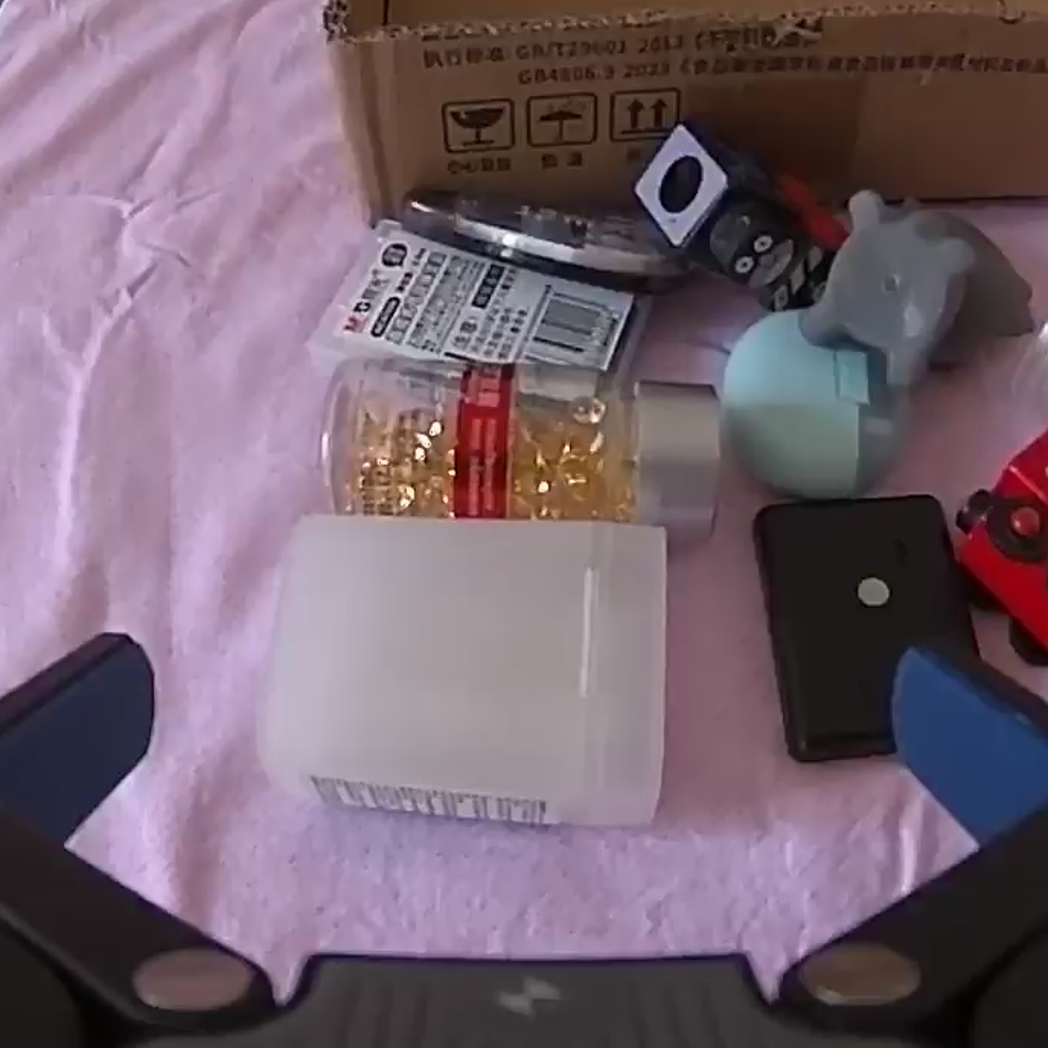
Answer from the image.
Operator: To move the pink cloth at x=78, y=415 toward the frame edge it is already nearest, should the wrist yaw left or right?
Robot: Right.
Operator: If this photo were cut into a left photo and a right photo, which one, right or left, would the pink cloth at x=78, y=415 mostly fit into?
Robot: Left.
